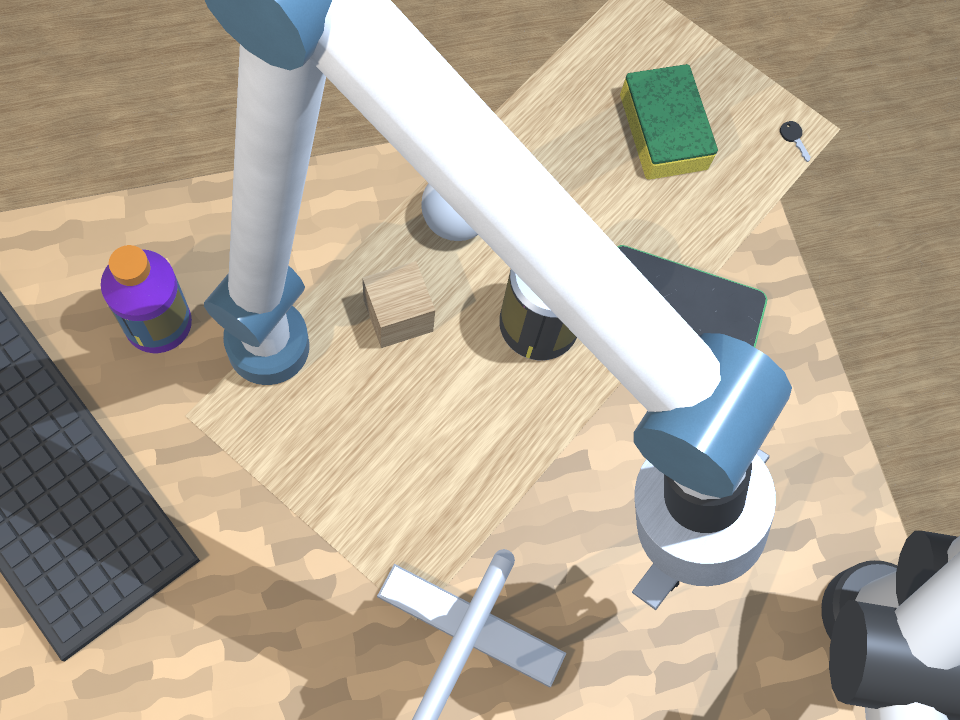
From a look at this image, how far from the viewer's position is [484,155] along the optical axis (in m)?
0.493

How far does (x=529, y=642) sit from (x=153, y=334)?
0.409 m

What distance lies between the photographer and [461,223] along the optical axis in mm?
1025

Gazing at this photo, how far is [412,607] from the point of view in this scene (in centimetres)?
94.2

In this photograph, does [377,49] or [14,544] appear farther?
[14,544]

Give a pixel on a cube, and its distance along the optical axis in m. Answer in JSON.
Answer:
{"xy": [398, 304], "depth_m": 0.994}

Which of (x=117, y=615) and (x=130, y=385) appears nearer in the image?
(x=117, y=615)

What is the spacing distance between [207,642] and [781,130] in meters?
0.726

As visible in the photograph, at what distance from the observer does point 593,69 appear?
3.786 ft

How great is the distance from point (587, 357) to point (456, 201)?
0.552m

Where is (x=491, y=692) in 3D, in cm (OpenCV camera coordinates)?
(0.9, 27.2, 93.5)

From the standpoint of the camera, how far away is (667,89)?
1.109 m

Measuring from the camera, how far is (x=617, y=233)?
109.1cm

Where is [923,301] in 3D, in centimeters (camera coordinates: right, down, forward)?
(80.0, -10.6, 206.4)

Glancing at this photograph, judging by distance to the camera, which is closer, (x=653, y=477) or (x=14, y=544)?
(x=653, y=477)

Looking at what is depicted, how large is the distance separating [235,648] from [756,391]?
557 mm

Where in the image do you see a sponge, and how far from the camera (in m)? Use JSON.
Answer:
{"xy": [668, 121], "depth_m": 1.096}

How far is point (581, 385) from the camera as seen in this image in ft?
3.392

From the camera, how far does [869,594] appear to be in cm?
92.2
